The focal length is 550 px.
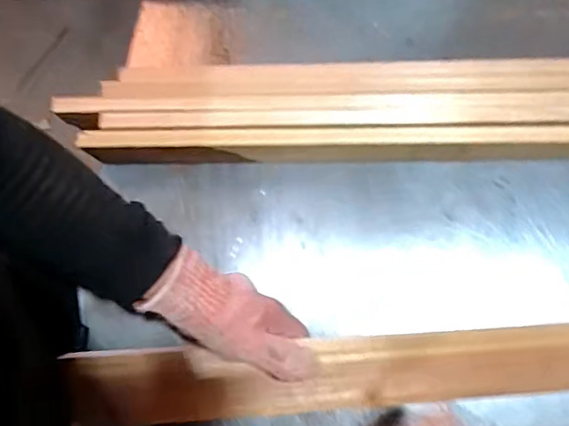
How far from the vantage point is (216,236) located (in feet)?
1.805

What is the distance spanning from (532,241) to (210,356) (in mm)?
318

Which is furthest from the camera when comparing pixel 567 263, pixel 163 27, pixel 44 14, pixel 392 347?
pixel 44 14

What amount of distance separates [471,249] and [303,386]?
0.211 meters

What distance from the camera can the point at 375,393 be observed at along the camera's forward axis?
455 millimetres

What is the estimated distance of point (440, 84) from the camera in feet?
1.637

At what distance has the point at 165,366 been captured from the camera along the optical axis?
45.5 cm

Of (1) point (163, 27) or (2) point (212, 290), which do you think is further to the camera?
(1) point (163, 27)

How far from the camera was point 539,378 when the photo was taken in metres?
0.456

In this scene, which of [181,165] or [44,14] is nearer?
[181,165]

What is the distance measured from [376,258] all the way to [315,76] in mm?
185

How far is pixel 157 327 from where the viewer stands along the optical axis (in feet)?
1.749

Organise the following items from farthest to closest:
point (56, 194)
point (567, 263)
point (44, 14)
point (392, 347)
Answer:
point (44, 14) > point (567, 263) > point (392, 347) > point (56, 194)

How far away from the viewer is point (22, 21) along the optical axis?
57.90 inches

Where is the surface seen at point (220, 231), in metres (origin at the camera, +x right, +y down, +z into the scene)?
(-0.062, 0.019, 0.550)

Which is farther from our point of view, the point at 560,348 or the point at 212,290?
the point at 560,348

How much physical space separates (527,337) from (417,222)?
0.146 meters

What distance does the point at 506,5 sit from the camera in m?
0.561

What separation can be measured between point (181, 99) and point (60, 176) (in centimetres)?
16.9

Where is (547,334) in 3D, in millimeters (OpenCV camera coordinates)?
(226, 104, 461)

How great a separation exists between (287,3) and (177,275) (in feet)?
1.113

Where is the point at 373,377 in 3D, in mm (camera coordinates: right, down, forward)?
(74, 137, 455)

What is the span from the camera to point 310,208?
0.547 m
